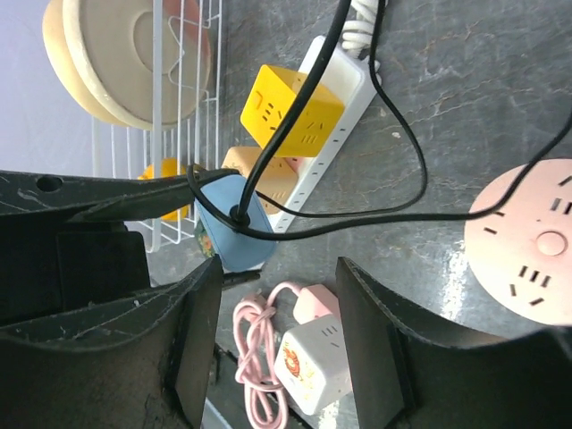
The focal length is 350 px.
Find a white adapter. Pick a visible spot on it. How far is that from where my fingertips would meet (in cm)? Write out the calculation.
Where the fingertips would meet: pixel (279, 264), depth ≈ 14.9 cm
White adapter: pixel (310, 365), depth ≈ 28.2 cm
Ahead = object depth − fingertip depth = 28.2 − 14.9 = 13.3 cm
Right of the fingertips ≈ 2.3 cm
Down from the fingertips ≈ 10.1 cm
Total distance = √(ahead² + right² + down²) = √(13.3² + 2.3² + 10.1²) = 16.9 cm
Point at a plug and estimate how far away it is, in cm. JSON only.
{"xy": [277, 87], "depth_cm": 28.7}
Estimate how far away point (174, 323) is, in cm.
8.4
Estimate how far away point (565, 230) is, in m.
0.20
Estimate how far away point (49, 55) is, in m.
0.44
